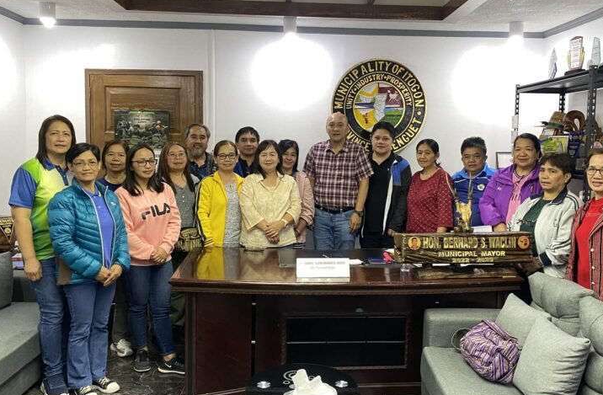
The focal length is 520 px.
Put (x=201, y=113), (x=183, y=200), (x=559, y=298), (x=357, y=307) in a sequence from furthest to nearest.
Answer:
(x=201, y=113) → (x=183, y=200) → (x=357, y=307) → (x=559, y=298)

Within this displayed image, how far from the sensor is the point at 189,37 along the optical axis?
4879mm

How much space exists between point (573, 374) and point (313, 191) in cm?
232

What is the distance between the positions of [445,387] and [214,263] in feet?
4.61

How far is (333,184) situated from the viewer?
3838mm

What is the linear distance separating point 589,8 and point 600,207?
7.42 feet

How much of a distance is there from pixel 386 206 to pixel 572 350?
2.04 m

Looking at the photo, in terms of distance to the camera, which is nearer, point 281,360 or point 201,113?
point 281,360

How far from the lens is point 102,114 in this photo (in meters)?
4.94

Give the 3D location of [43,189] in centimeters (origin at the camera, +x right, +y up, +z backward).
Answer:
(-136, 5, -278)

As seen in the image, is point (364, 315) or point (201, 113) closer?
point (364, 315)

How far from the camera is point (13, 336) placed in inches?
110

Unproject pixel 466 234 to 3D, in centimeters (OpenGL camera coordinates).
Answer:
(86, -19, -266)

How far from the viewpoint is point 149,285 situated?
314cm

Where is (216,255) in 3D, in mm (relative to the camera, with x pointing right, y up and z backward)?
(-513, -349, -3147)

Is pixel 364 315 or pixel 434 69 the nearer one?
pixel 364 315

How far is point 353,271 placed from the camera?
9.24ft

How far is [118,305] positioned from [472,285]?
7.52 feet

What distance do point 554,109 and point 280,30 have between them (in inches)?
106

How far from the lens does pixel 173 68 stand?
490cm

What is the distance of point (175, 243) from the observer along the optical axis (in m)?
3.22

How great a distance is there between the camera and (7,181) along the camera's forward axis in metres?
4.79

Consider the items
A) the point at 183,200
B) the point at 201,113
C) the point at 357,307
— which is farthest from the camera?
the point at 201,113
